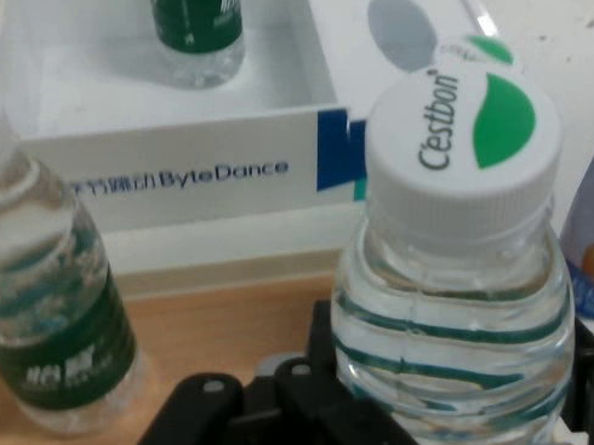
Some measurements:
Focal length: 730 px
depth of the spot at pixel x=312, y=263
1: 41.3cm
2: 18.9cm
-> 1
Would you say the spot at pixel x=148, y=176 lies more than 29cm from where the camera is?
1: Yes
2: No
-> 1
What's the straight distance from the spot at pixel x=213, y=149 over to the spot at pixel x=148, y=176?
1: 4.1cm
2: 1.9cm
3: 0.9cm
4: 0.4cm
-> 1
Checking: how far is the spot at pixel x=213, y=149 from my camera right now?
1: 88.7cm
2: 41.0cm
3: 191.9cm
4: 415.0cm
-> 2
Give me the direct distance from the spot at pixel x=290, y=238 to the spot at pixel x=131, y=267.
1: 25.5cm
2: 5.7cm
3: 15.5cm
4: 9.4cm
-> 4
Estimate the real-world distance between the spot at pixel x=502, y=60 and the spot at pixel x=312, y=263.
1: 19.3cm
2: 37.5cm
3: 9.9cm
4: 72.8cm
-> 1
